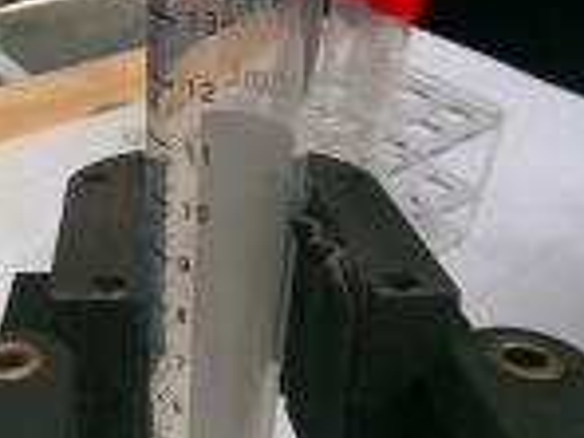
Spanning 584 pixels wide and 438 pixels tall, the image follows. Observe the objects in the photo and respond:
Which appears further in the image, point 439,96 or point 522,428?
point 439,96

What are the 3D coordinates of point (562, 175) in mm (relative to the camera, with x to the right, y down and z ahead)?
(147, -25, 513)

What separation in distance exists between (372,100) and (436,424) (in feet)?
1.047

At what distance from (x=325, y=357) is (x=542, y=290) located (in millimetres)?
352

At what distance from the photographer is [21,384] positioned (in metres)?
0.065

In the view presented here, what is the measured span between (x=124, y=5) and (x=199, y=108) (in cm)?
232.1

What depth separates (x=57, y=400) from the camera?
0.064 metres

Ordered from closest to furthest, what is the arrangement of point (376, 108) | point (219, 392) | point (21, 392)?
1. point (21, 392)
2. point (219, 392)
3. point (376, 108)

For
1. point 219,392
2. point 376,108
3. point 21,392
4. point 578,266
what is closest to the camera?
point 21,392

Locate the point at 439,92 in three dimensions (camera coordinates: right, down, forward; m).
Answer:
(0.065, -0.058, 0.409)

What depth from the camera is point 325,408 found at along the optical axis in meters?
0.083

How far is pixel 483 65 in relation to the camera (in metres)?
0.631

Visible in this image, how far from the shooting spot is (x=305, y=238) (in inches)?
3.25

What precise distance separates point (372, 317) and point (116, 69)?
548mm

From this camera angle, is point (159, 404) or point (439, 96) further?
point (439, 96)

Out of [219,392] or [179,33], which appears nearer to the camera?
[179,33]

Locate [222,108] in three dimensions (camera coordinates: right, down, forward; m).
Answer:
(-0.006, -0.009, 0.070)

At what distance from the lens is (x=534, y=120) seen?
22.30 inches

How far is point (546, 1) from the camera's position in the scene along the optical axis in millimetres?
1184

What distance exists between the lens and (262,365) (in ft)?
0.302

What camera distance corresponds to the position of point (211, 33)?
67 millimetres
